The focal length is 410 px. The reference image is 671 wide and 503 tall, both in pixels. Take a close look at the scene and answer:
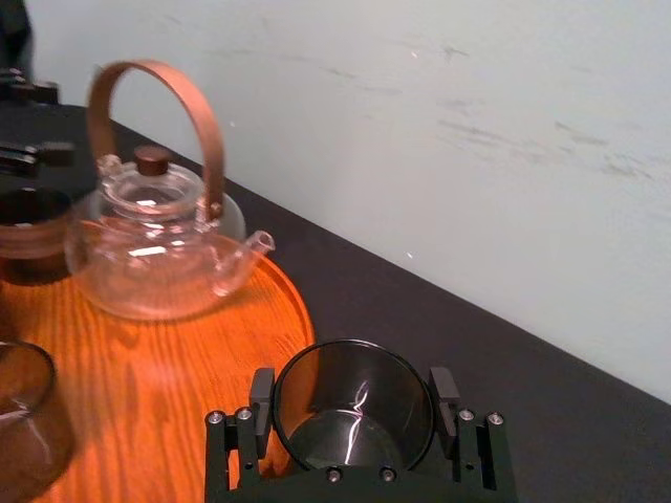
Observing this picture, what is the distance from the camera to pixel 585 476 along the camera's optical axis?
274mm

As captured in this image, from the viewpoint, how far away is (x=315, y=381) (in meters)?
0.199

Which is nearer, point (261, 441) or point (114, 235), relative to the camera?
point (261, 441)

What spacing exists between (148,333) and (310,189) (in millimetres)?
268

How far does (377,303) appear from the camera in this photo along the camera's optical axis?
0.398 meters

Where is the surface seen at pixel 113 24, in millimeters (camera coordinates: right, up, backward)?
(-354, 369, -645)

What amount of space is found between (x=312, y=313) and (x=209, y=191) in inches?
5.68

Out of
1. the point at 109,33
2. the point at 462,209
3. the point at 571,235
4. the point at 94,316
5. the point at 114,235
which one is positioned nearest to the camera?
the point at 114,235

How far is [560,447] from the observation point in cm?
28.9

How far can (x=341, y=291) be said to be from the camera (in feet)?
1.333

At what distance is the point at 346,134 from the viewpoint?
1.488 feet

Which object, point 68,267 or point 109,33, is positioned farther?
point 109,33

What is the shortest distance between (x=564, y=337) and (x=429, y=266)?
14.6 cm

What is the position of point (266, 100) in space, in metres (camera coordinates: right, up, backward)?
(-0.088, 0.194, -0.506)

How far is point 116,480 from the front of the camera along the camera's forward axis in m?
0.225

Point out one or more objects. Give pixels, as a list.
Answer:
- glass (351, 402)

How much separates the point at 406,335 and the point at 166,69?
27.7 centimetres

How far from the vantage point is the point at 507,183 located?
1.210 ft
